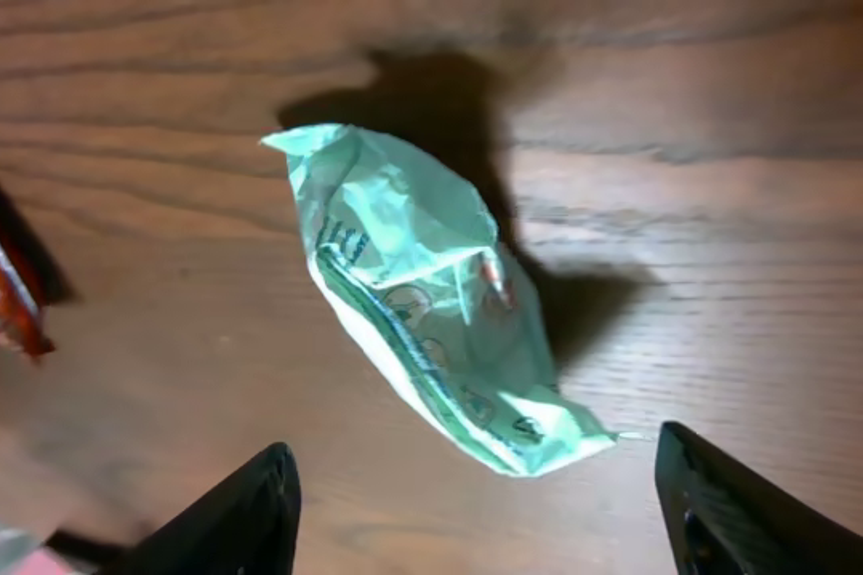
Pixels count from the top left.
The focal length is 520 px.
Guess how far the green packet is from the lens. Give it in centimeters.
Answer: 13 cm
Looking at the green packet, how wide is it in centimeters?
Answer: 5 cm
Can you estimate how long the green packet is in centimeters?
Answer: 11 cm
